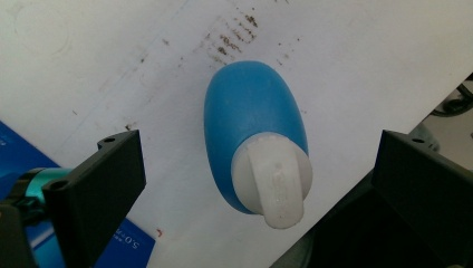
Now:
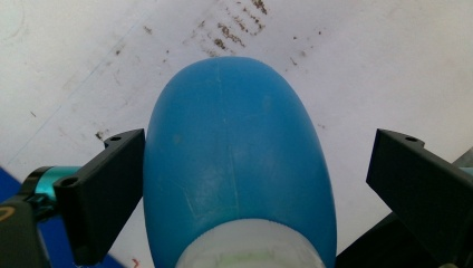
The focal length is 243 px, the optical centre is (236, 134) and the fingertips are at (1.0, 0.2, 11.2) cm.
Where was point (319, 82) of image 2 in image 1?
[300, 77]
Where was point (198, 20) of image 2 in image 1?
[204, 33]
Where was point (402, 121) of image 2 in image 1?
[365, 104]
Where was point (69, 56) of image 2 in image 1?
[104, 65]
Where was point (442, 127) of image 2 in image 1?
[396, 108]
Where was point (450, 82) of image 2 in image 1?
[399, 72]
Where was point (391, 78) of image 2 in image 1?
[354, 72]
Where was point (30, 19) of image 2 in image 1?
[73, 37]
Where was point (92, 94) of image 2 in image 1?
[122, 94]
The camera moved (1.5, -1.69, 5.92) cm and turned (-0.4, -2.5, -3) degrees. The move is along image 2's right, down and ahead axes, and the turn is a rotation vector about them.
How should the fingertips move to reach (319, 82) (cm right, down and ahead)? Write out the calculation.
Match in image 1: (300, 77)
Lens distortion: small
Corrected for the turn = (300, 77) rotated by (0.4, 2.5, 3) degrees = (315, 78)
Shift in x = 315 - 319 = -4 px, too small to triangulate
Depth by eye ≈ 21.6 cm
Right of the camera = (x - centre x) × depth / focal length = (319 - 236) × 21.6 / 243 = 7.4 cm
Down from the camera = (y - centre y) × depth / focal length = (82 - 134) × 21.6 / 243 = -4.6 cm
From the fingertips = (right, down, depth) - fingertips = (7.4, -4.6, 21.6) - (1.0, 0.2, 11.2) = (6.4, -4.8, 10.4) cm
Between the fingers? no
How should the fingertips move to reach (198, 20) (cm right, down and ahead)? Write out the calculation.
Match in image 1: (204, 33)
Lens distortion: small
Corrected for the turn = (204, 33) rotated by (0.4, 2.5, 3) degrees = (220, 30)
Shift in x = 220 - 198 = 22 px
Pixels from centre = 220 - 236 = -16 px
Depth = (focal length × move right - pixels from centre × move ahead) / shift = (243 × 1.5 - (-16) × 5.92) / 22 = (364.5 - (-94.72)) / 22 = 459.22 / 22 = 20.9 cm
Right of the camera = (x - centre x) × depth / focal length = (198 - 236) × 20.9 / 243 = -3.3 cm
Down from the camera = (y - centre y) × depth / focal length = (20 - 134) × 20.9 / 243 = -9.8 cm
From the fingertips = (right, down, depth) - fingertips = (-3.3, -9.8, 20.9) - (1.0, 0.2, 11.2) = (-4.3, -10.0, 9.7) cm
Between the fingers? no
